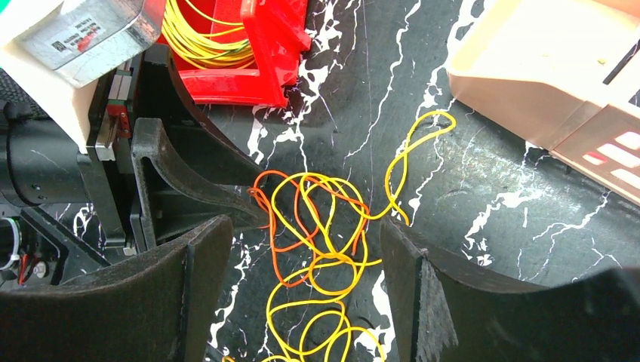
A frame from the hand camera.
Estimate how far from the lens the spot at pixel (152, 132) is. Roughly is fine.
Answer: 14 centimetres
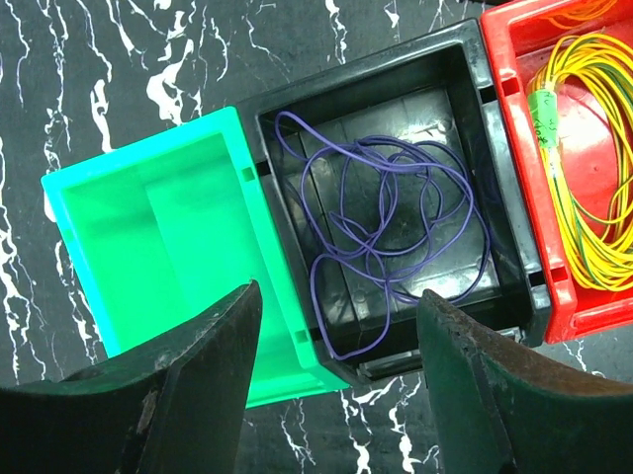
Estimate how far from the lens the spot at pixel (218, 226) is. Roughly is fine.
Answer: 31 centimetres
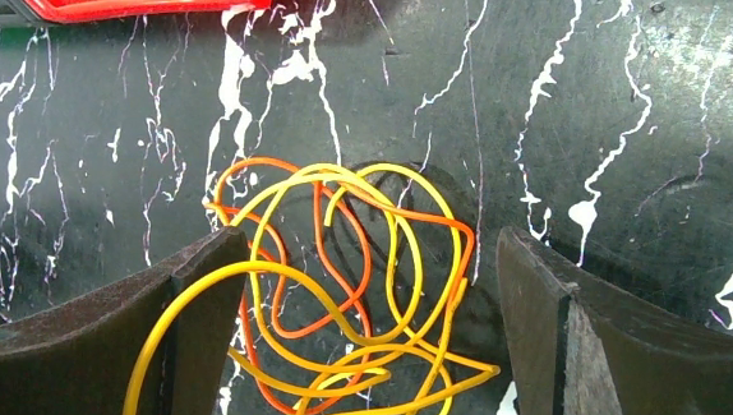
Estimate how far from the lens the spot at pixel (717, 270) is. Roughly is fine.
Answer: 13 centimetres
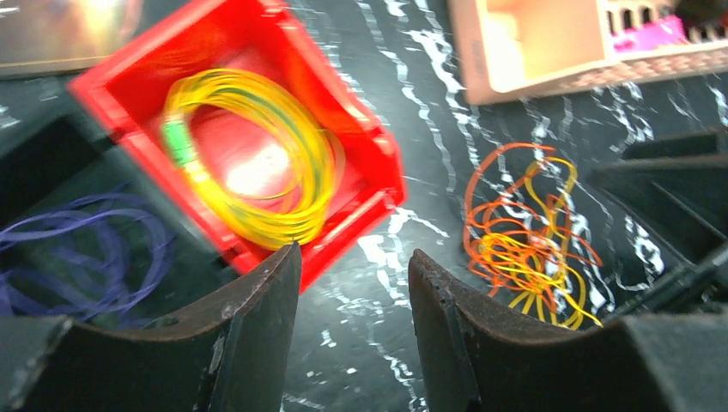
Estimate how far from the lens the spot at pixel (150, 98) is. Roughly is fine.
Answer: 24 centimetres
